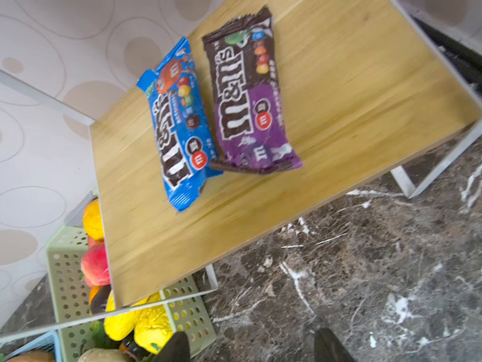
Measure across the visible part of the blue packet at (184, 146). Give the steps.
Physical span ≈ 12.6 cm
Edge pixels: (162, 60), (197, 197)
Span in pixels = √((197 - 162)² + (197 - 60)²) = 141 px
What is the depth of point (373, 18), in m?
0.15
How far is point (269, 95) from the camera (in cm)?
16.0
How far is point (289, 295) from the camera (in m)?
0.31
